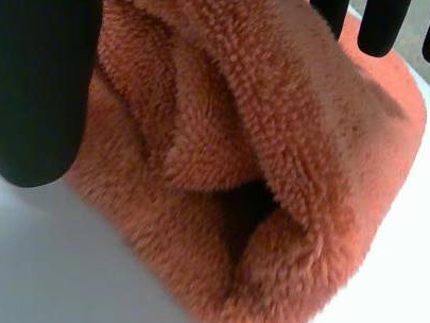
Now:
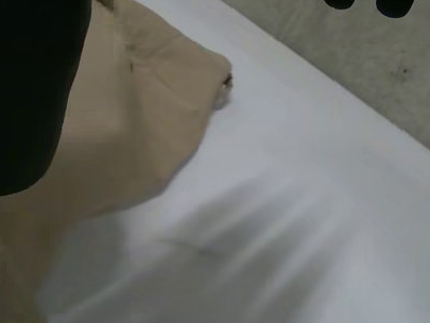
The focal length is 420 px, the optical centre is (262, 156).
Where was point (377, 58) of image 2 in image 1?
out of view
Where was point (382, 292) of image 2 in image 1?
out of view
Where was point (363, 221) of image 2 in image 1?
out of view
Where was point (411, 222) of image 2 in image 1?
out of view
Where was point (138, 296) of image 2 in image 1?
out of view
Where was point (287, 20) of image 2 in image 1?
out of view
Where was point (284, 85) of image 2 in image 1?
out of view
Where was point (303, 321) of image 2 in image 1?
out of view
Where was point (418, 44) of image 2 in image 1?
out of view
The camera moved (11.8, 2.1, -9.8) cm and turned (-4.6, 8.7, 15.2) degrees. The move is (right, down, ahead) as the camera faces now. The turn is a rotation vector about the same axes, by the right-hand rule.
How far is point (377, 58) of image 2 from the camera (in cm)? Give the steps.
In image 1: out of view, so can't triangulate
Estimated depth ≈ 66.7 cm
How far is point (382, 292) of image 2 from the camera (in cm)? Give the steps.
In image 1: out of view, so can't triangulate
Estimated depth ≈ 30.2 cm
